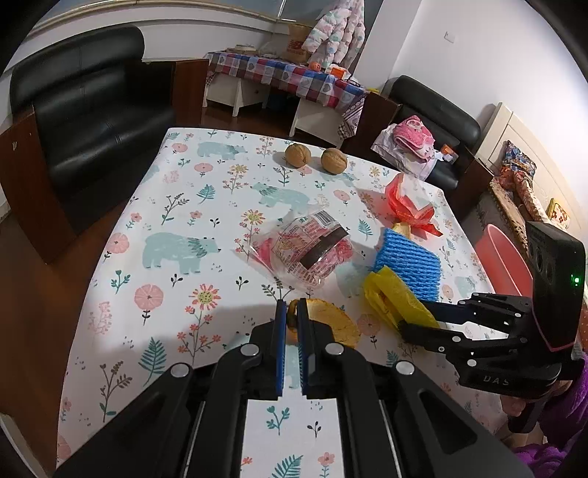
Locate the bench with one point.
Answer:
(92, 135)

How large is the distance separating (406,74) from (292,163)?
1.880 meters

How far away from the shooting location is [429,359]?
16.3cm

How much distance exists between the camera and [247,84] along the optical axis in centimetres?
138.9

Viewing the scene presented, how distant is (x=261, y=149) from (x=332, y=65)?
1.460 metres

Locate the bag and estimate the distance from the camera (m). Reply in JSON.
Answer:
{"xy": [393, 294], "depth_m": 0.168}

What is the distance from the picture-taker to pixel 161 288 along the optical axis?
14.3 cm

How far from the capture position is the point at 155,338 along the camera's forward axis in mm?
121

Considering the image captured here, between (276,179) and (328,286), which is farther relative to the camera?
(276,179)

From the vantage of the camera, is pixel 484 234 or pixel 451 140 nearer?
pixel 484 234

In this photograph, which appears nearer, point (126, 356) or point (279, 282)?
point (126, 356)

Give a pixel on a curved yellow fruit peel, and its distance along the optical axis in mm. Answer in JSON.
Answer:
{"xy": [338, 324], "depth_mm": 148}

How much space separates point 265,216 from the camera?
0.218 m

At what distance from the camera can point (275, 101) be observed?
68.36 inches

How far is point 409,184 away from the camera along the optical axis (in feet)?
1.188

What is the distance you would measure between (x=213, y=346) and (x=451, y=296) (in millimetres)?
263

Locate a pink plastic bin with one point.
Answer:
(500, 260)

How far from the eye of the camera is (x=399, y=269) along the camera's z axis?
0.626 feet

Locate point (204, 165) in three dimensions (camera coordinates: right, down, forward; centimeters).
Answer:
(-10.6, -10.1, 24.5)

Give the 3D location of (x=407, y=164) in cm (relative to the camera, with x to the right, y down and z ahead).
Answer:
(65.1, -48.3, 110.5)

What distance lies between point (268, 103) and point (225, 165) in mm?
1965
